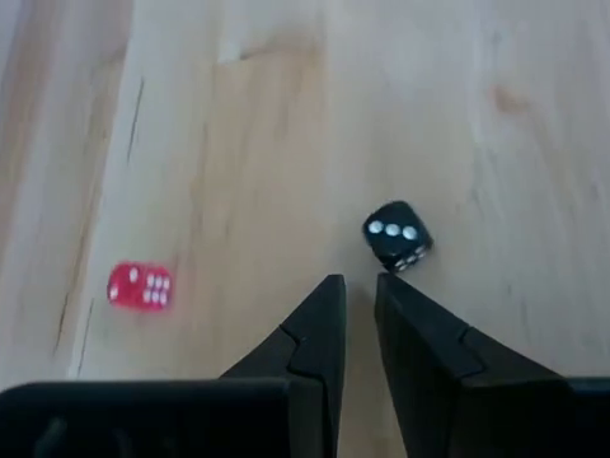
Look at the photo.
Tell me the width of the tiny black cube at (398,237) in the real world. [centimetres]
Somewhere near 1.5 centimetres.

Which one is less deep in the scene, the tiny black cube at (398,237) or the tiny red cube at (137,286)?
The tiny black cube is nearer the lens.

